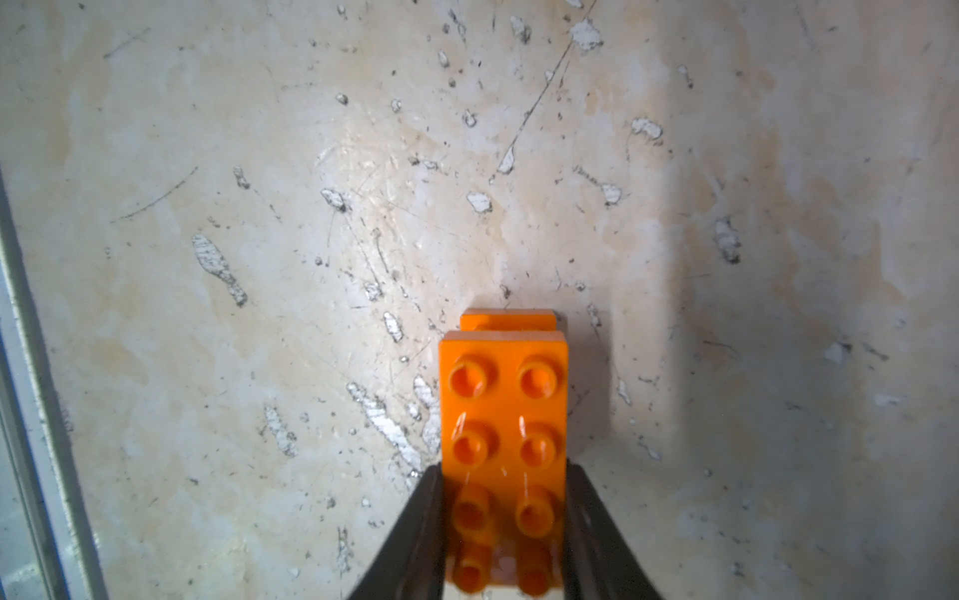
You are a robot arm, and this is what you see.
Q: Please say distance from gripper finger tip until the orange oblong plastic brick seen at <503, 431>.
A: 1.0in
